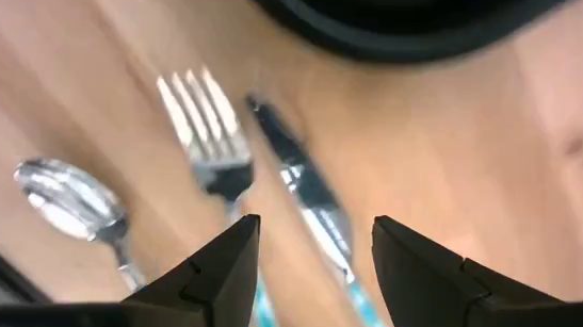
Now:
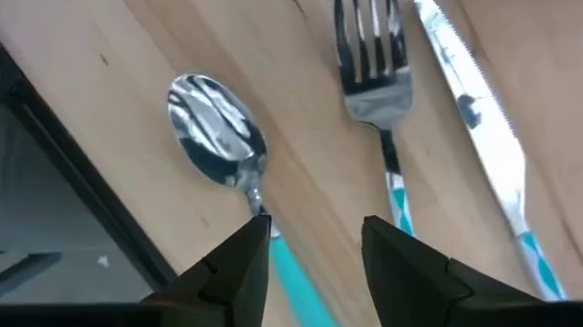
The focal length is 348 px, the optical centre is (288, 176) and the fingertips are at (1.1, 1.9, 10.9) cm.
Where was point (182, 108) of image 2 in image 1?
[37, 193]
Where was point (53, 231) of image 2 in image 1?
out of view
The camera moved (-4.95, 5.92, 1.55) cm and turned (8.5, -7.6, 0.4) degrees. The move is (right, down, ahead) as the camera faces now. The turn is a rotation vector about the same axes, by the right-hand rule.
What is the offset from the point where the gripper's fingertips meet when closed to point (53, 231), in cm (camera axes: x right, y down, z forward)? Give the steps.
In image 1: out of view, so can't triangulate
Depth by eye ≈ 20.7 cm
Right of the camera = (x - centre x) · depth / focal length = (53 - 288) · 20.7 / 348 = -14.0 cm
Down from the camera = (y - centre y) · depth / focal length = (231 - 176) · 20.7 / 348 = 3.3 cm
From the fingertips = (right, down, depth) - fingertips = (-14.0, 3.3, 20.7) - (1.1, 1.9, 10.9) = (-15.1, 1.4, 9.8) cm
Would the fingertips close on that exact spot? no
